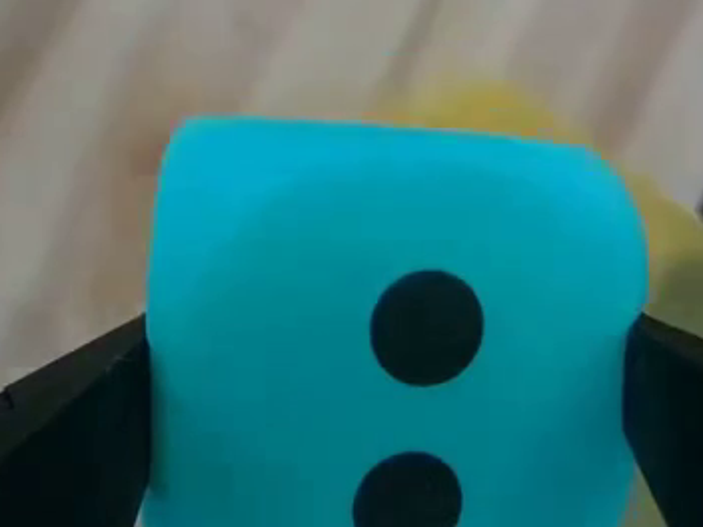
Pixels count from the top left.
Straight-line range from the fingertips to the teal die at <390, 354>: 2 centimetres.
